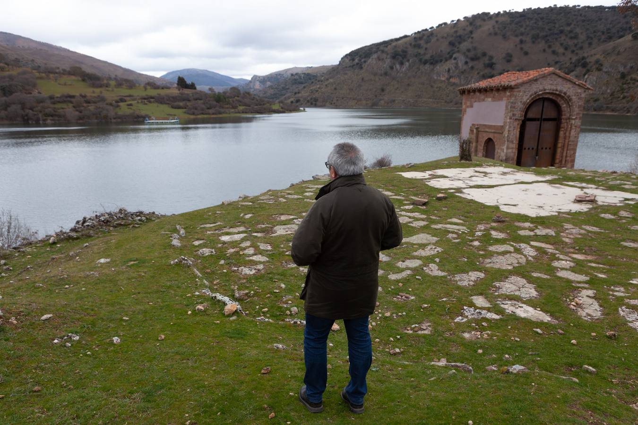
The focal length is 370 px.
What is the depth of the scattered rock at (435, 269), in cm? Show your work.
Edges: (427, 264), (443, 276)
Real span ≈ 32.8 cm
Apparent span = √((443 − 427)² + (276 − 264)²) = 20 px
Depth = focal length × real span / apparent span = 370 × 32.8 / 20 = 606.8 cm
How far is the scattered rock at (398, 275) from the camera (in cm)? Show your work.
Edges: (387, 278), (412, 271)
Real span ≈ 39.7 cm
Apparent span = √((412 − 387)² + (278 − 271)²) = 26 px
Depth = focal length × real span / apparent span = 370 × 39.7 / 26 = 565.0 cm
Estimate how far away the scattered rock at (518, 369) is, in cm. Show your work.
Edges: (505, 371), (527, 368)
Real span ≈ 21.4 cm
Apparent span = √((527 − 505)² + (371 − 368)²) = 22 px
Depth = focal length × real span / apparent span = 370 × 21.4 / 22 = 359.9 cm
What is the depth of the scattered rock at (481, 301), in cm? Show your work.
Edges: (470, 297), (492, 306)
Real span ≈ 31.7 cm
Apparent span = √((492 − 470)² + (306 − 297)²) = 24 px
Depth = focal length × real span / apparent span = 370 × 31.7 / 24 = 488.7 cm
